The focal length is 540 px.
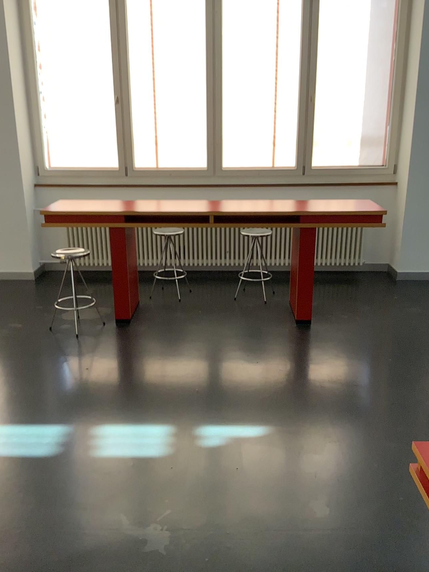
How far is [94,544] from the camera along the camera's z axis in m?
2.06

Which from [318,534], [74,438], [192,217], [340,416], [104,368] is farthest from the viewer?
[192,217]

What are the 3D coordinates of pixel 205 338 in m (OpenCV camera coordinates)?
(-0.07, 0.38, 3.93)

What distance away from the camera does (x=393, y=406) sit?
9.84 ft

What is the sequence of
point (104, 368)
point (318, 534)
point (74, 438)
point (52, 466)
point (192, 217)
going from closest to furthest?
point (318, 534), point (52, 466), point (74, 438), point (104, 368), point (192, 217)

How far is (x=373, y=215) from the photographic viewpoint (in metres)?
4.02

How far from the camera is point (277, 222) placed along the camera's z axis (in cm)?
398

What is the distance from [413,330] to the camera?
4.07m

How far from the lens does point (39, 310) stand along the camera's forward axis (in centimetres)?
450

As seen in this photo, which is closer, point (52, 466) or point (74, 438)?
point (52, 466)

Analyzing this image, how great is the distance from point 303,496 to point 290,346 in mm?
1579

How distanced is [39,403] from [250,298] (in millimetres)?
2225

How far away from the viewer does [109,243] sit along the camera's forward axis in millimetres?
4064

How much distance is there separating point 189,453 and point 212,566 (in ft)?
2.25

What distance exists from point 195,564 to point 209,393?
126 cm

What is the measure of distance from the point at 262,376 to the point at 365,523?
131 centimetres

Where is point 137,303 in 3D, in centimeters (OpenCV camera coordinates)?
(-66, 15, 462)

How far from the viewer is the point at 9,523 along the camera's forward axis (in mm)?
2153

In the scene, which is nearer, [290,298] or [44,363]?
[44,363]

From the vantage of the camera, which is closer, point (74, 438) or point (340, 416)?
point (74, 438)

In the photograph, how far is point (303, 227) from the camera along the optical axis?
399 centimetres

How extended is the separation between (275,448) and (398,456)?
58 centimetres

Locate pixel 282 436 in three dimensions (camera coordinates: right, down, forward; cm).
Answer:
(35, 76, 273)
